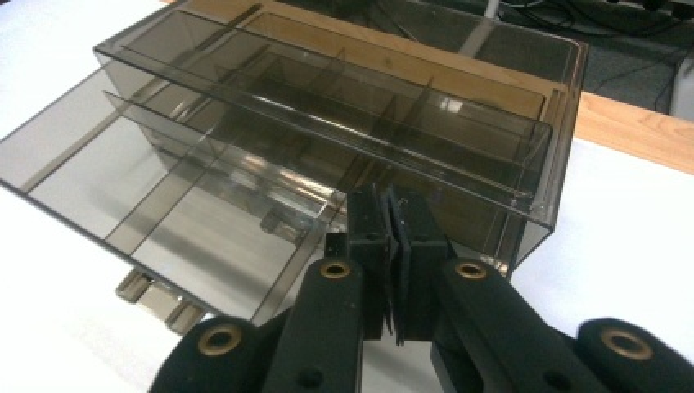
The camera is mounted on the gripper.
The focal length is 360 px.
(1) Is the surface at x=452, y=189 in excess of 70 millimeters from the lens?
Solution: Yes.
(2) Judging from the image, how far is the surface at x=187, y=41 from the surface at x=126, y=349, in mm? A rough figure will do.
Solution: 186
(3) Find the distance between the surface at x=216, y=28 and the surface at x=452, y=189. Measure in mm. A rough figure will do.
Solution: 192
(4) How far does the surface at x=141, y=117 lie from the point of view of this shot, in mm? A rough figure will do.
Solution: 198
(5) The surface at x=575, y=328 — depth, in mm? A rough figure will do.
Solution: 203
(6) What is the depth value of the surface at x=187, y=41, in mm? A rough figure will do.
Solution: 222
